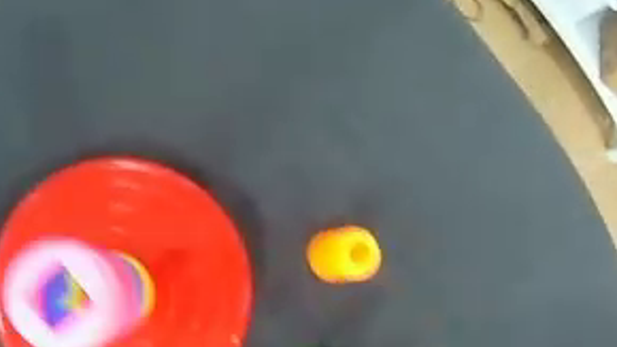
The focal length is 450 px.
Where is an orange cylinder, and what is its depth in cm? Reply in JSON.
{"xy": [345, 254], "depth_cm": 26.0}
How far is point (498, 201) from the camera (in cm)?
34.3
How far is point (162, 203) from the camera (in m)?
0.28
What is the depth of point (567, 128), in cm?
123.7
